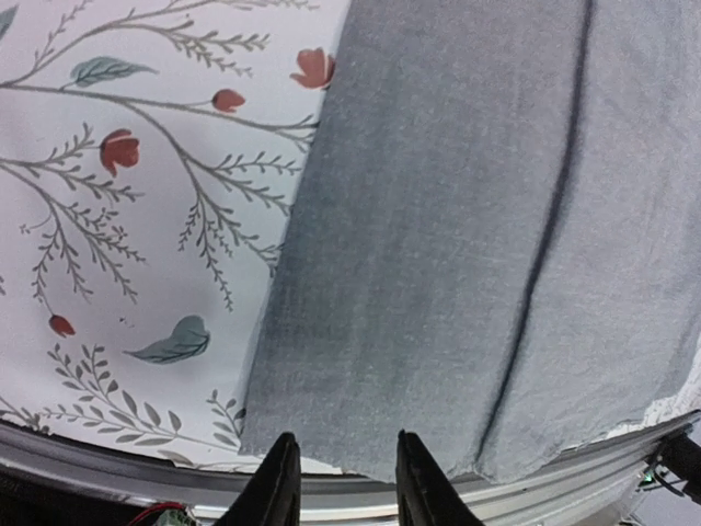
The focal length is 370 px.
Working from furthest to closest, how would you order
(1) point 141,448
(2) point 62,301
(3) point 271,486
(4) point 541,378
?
(4) point 541,378, (1) point 141,448, (2) point 62,301, (3) point 271,486

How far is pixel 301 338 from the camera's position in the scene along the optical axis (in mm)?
117

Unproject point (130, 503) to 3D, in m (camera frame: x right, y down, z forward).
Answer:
(-0.093, 0.105, 0.118)

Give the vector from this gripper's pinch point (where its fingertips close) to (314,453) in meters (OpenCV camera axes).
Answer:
(-0.013, 0.027, 0.043)

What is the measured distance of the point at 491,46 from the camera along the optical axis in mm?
104

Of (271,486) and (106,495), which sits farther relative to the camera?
(106,495)

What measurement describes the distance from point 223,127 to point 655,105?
20.0 centimetres

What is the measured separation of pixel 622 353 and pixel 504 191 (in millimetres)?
165

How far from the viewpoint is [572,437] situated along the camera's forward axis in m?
0.205

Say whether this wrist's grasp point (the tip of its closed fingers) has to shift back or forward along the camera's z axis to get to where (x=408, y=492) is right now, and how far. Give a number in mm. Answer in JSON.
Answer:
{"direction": "back", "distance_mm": 19}

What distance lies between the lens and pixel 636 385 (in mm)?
220

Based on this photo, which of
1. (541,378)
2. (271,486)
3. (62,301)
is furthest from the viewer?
(541,378)

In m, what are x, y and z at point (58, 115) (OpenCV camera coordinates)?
(-0.077, -0.038, 0.074)

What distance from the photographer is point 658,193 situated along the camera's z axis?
0.156 meters

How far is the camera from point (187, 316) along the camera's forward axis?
0.103 meters

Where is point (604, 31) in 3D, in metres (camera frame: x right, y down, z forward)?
(0.109, -0.096, 0.112)

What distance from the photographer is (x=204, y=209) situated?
96mm

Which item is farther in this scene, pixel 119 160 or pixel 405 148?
pixel 405 148

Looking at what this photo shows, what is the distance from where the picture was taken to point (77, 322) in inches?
3.63

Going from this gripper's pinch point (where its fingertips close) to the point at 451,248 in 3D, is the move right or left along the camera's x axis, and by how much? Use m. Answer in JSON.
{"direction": "right", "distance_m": 0.035}

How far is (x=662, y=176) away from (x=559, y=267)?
0.322 feet

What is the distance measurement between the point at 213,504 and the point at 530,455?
6.50 inches

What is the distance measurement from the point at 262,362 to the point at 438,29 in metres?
0.120

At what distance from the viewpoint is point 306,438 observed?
132 millimetres

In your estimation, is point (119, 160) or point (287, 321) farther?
point (287, 321)

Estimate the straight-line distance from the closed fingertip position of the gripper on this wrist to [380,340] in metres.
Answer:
0.042

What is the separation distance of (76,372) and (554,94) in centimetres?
19.4
